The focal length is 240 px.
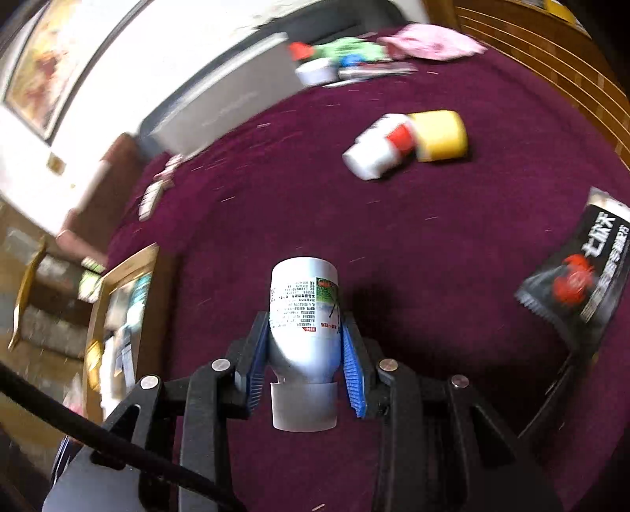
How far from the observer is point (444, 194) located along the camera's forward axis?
0.488 ft

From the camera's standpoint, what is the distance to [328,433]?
0.387ft

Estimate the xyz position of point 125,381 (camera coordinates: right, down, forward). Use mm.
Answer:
(-198, 137, 193)

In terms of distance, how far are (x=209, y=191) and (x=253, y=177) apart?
0.082 m

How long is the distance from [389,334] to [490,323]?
61 millimetres

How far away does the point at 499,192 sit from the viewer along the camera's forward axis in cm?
12.7

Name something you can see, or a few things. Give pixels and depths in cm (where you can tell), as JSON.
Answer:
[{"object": "black snack bag", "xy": [579, 276]}, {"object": "yellow tape roll", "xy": [441, 136], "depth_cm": 13.6}, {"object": "white bottle", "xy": [304, 311], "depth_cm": 9.9}, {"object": "red-and-white bottle", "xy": [380, 146], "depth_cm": 16.0}]

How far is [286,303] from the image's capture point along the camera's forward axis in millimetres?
104

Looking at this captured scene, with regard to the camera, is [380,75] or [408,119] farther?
[380,75]

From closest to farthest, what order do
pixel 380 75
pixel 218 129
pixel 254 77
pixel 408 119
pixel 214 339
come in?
1. pixel 408 119
2. pixel 214 339
3. pixel 380 75
4. pixel 254 77
5. pixel 218 129

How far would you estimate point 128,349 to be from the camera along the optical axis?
214mm

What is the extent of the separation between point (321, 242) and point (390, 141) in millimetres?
95

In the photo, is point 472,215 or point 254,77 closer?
point 472,215

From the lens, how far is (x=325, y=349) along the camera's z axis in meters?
0.094

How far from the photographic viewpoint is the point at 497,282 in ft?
0.356

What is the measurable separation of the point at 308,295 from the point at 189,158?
1.417 ft

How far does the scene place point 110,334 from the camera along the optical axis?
26.4 centimetres

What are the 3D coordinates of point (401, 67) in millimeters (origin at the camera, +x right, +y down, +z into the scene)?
(138, -268, 240)
